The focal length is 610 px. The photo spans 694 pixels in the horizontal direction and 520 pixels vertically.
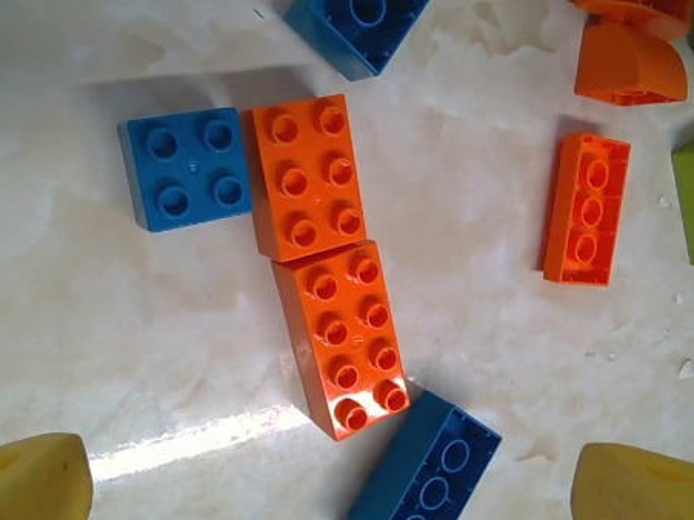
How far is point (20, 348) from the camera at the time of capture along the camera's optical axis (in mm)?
173

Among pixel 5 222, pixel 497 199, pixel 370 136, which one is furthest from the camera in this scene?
pixel 497 199

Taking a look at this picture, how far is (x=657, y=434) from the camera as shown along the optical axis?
331mm

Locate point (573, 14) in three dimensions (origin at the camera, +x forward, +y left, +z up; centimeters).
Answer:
(25.8, -9.6, 10.5)

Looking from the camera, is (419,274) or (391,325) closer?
(391,325)

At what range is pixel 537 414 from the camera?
282 millimetres

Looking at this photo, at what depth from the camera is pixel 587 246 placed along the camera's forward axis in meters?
0.27

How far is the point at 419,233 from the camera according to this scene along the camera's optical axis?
0.23m

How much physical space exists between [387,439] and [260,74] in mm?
146

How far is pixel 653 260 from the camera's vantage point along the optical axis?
0.31 metres

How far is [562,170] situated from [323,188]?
4.75 inches

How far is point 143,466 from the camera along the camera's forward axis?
0.20 metres

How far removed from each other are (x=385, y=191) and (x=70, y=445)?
15.8 centimetres

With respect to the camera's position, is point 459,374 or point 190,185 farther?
point 459,374

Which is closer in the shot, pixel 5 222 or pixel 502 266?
pixel 5 222

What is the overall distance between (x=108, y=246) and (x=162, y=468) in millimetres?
76

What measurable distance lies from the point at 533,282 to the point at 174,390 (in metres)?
0.16

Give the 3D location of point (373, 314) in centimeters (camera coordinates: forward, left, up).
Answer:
(20.8, -0.9, -1.9)

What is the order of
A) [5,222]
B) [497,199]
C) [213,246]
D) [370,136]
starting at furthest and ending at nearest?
[497,199], [370,136], [213,246], [5,222]

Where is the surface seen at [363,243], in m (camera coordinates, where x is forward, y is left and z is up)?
(0.203, -0.006, 0.005)

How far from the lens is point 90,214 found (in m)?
0.18

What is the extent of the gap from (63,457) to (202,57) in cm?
13.6

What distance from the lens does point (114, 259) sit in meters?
0.18
